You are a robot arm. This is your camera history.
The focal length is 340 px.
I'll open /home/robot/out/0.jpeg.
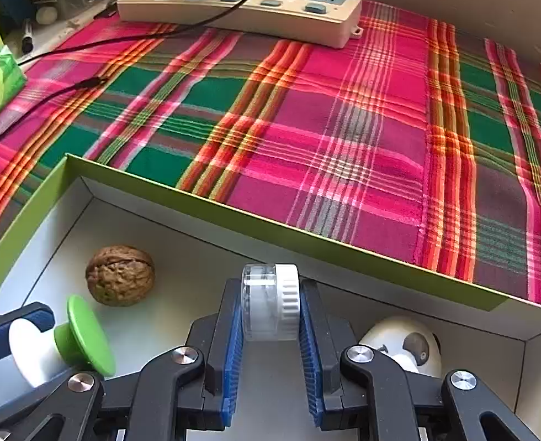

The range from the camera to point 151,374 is 2.8 inches.
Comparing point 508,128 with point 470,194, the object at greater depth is point 508,128.
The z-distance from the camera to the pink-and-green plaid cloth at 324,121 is 7.8 inches.
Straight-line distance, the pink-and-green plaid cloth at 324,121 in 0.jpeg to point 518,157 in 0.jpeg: 5.6 inches.
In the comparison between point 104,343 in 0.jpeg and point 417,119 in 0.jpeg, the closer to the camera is point 104,343 in 0.jpeg.
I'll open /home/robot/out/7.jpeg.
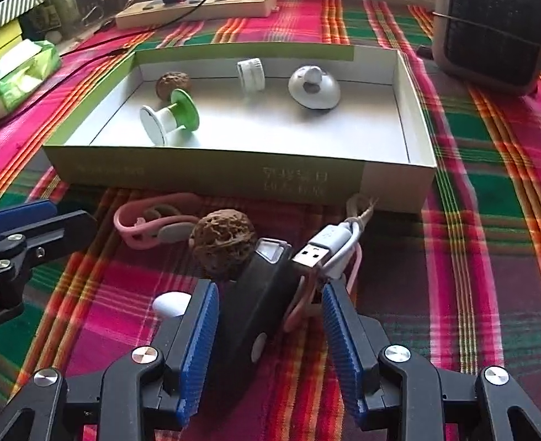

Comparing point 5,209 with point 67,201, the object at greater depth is point 67,201.
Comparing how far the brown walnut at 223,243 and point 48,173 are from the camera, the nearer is the brown walnut at 223,243.
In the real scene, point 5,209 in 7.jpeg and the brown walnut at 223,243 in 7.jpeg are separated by 4.8 inches, point to point.
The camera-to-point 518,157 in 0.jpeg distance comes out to 7.4 inches.
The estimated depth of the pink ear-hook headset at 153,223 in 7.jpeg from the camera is 6.5 inches.
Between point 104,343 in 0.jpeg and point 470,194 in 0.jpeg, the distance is 7.7 inches.
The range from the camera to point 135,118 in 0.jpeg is 8.2 inches.
